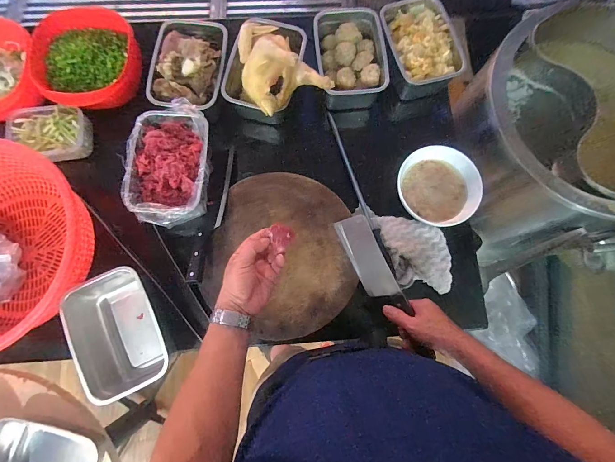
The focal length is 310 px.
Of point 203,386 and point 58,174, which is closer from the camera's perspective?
point 203,386

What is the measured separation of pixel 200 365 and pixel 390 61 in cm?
68.3

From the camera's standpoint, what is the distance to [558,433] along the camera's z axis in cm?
37.2

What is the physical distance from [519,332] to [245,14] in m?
1.853

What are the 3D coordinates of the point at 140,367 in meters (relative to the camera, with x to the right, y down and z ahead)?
(-0.336, 0.276, 0.635)

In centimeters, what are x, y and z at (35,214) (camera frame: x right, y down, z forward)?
(-57.8, -3.4, 66.7)

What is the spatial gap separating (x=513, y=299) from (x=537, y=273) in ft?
0.402

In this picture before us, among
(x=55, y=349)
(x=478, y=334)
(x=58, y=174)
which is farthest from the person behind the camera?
(x=478, y=334)

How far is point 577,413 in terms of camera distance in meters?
0.369

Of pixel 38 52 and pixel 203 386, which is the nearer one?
pixel 203 386

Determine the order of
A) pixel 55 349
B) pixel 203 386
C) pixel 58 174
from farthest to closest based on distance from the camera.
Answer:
pixel 55 349 → pixel 58 174 → pixel 203 386

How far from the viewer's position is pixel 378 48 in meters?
0.677

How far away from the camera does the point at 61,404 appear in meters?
0.559

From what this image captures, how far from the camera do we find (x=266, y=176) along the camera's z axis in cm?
64.4

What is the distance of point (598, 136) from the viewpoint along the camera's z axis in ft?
2.631

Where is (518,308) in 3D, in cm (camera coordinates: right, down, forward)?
(75.2, 27.8, 110.7)

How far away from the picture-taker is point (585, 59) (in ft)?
2.436

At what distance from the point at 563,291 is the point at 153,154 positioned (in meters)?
1.289

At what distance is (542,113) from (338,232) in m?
0.518

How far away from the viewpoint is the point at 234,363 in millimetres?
417

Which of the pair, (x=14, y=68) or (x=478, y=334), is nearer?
(x=14, y=68)

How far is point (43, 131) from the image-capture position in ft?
2.122

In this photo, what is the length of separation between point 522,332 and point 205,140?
1207 millimetres
